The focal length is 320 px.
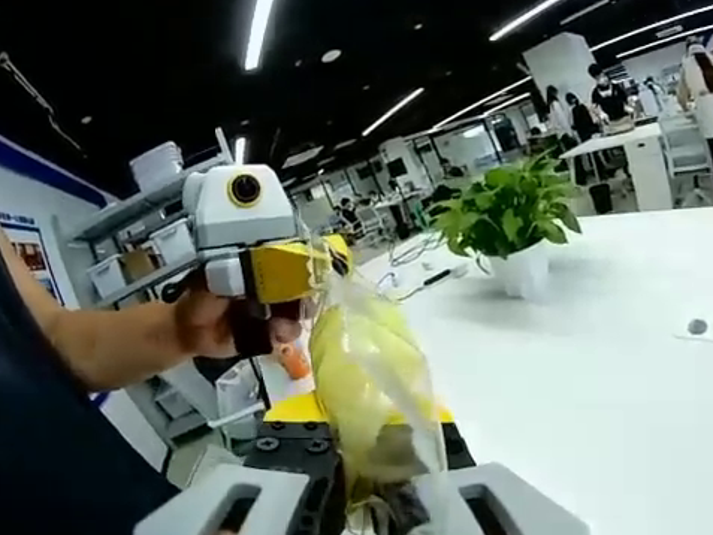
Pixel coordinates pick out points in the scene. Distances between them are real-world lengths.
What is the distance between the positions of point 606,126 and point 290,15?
3632 mm

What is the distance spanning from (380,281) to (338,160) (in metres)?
4.710

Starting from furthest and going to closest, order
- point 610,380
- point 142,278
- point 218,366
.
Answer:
point 142,278 > point 218,366 > point 610,380

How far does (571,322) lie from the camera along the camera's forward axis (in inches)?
19.89

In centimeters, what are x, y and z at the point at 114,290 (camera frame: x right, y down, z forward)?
(-171.7, 18.9, 175.2)

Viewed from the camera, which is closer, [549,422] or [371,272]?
[549,422]

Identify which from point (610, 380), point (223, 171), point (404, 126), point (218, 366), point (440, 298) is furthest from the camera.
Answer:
point (404, 126)

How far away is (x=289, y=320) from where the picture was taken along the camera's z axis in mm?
223

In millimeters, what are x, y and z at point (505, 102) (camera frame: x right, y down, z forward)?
(2709, -2962, 4671)

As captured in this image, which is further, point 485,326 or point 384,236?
point 384,236

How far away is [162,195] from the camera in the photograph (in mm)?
1983

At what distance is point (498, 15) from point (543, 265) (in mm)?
4007

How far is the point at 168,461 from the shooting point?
1764 millimetres

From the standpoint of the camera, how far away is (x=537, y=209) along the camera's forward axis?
0.582 m

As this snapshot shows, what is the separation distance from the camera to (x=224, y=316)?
0.245 meters

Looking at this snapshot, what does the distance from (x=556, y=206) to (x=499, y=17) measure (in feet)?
13.077

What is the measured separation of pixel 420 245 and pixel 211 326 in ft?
4.919

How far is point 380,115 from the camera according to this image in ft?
16.866

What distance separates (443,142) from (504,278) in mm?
5217

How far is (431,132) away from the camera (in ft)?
17.117

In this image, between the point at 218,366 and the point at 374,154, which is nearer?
the point at 218,366

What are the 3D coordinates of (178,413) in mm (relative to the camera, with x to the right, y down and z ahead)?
(-1485, 1240, 2134)

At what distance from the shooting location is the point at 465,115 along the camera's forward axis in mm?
4998
